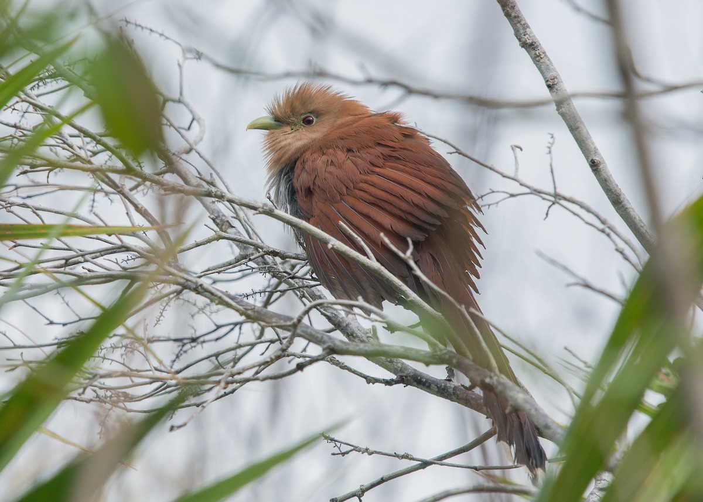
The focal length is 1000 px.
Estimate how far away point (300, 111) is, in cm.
105.6
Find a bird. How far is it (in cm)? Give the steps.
Position in the image: (393, 211)
Edges: (289, 90), (545, 467)
Apparent size = sqrt((545 - 289)^2 + (467 - 90)^2) = 456 px
Actual size ≈ 38.0 cm
Distance from the camera = focal length * actual size / apparent size = 1000 * 38.0 / 456 = 83.3 cm
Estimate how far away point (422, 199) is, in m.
0.814
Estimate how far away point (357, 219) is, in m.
0.825
